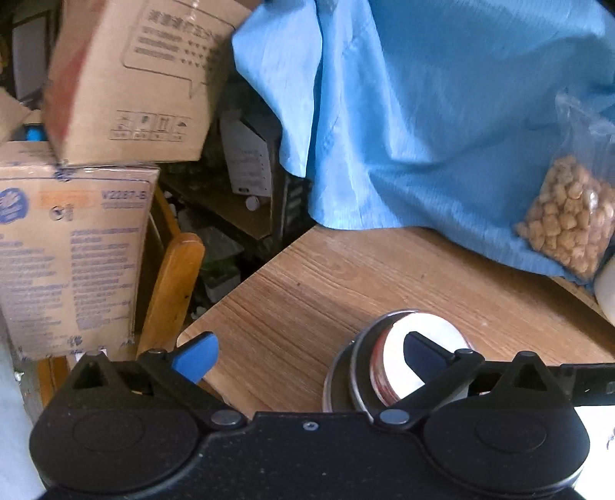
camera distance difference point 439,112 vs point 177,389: 0.27 meters.
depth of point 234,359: 0.27 meters.
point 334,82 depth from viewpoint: 0.27 meters.
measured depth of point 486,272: 0.40 meters.
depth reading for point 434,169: 0.42 meters.
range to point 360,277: 0.37 meters.
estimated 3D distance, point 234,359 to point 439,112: 0.41 meters.
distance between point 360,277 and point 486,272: 0.22 meters.
